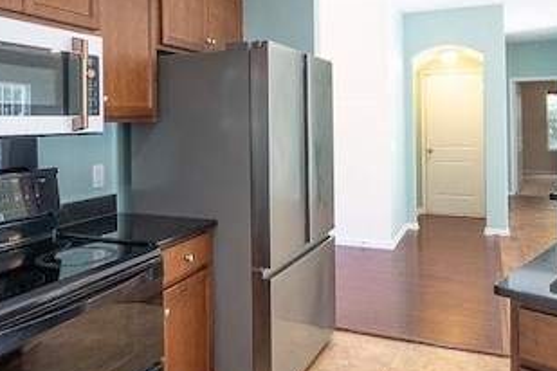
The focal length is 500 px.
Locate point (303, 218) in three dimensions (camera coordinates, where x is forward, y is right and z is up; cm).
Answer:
(266, 14, -16)

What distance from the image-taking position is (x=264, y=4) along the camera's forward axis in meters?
3.13

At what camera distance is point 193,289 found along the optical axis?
236 centimetres

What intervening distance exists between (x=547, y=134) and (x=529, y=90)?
3.46ft

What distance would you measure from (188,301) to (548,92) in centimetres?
1103

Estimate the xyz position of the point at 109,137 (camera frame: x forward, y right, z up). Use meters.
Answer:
(2.58, -0.87, 0.26)

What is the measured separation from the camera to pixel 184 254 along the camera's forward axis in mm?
2264

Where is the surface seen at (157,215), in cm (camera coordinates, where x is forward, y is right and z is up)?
(256, -60, -13)

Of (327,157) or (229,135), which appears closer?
(229,135)

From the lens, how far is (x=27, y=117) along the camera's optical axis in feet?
5.58

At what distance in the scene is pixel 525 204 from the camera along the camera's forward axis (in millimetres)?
7864

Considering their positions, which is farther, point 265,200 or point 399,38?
point 399,38

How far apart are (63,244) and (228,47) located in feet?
3.61

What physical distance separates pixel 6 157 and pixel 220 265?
1.04 meters

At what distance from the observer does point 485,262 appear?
4.76 metres

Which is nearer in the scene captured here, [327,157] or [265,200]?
[265,200]

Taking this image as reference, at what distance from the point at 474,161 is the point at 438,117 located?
76cm

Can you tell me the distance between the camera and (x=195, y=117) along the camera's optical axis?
2.41 m

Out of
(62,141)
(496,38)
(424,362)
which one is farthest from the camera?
(496,38)

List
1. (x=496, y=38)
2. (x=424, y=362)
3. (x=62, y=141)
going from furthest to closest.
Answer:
1. (x=496, y=38)
2. (x=424, y=362)
3. (x=62, y=141)

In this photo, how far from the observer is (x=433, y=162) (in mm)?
7050

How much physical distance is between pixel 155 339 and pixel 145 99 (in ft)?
3.51

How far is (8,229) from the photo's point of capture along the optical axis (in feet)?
6.39
